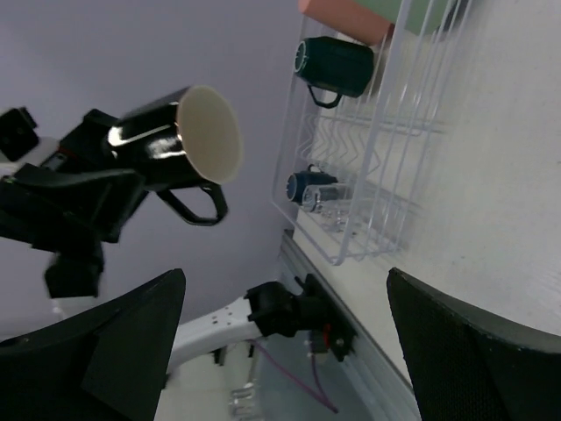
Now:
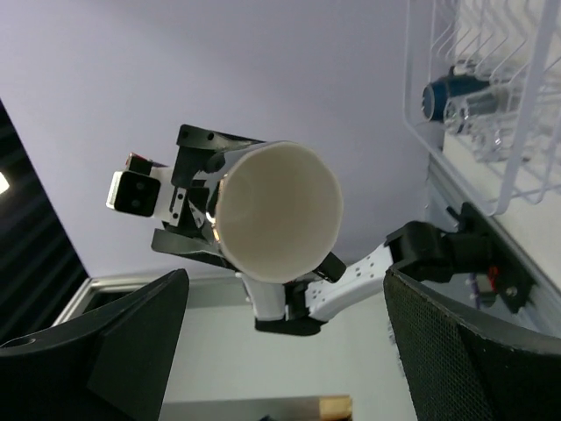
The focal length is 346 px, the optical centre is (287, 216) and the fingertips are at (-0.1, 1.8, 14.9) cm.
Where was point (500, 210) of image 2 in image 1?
[338, 262]
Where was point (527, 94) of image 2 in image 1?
[357, 191]
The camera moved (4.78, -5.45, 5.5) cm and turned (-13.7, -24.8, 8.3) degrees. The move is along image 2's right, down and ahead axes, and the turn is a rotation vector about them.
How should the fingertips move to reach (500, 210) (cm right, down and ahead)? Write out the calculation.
Match in image 1: (338, 262)
Lens distortion: small
With the camera's turn undone = (338, 262) rotated by (13.7, 24.8, -8.3) degrees = (515, 157)
Disparity in y = 157 - 210 = -53 px
Pixels from centre = 157 - 216 = -59 px
Depth = (focal length * move down - pixels from centre * move ahead) / disparity = (346 * (-5.45) - (-59) * 5.5) / (-53) = (-1885.7 - (-324.5)) / (-53) = -1561.2 / (-53) = 29.5 cm
Right of the camera ~ 18.4 cm
Down from the camera ~ -0.5 cm
Offset = (right, down, depth) - fingertips = (18.4, -0.5, 29.5) - (-0.1, 1.8, 14.9) = (18.5, -2.3, 14.6) cm
Between the fingers? no
